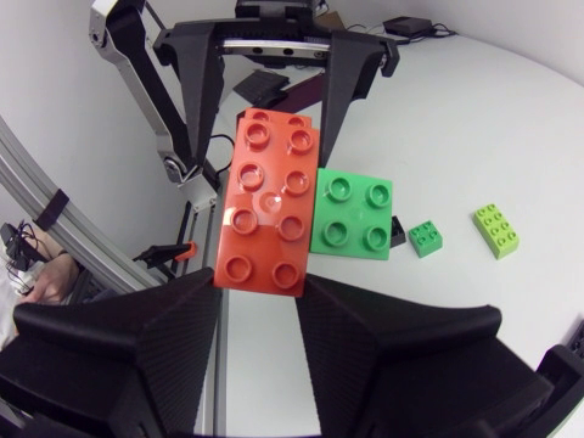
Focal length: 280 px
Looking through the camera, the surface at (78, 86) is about 40.8 inches away.
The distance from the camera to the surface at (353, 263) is 13.2 inches.
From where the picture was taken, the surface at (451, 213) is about 12.4 inches away.
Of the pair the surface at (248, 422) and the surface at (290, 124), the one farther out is the surface at (248, 422).
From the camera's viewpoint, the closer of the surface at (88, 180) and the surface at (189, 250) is the surface at (189, 250).
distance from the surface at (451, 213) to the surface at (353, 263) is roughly 5.7 inches
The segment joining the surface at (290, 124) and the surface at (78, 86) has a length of 63.6 inches.
